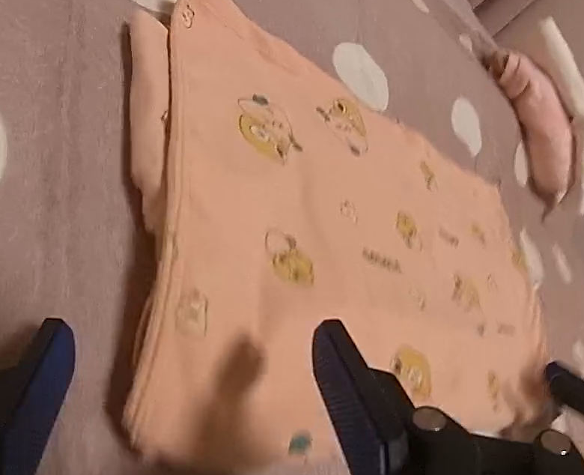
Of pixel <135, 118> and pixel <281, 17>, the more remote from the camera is pixel <281, 17>.
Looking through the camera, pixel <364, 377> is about 9.7 centimeters away.
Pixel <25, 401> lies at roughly 7.5 centimeters from the camera.
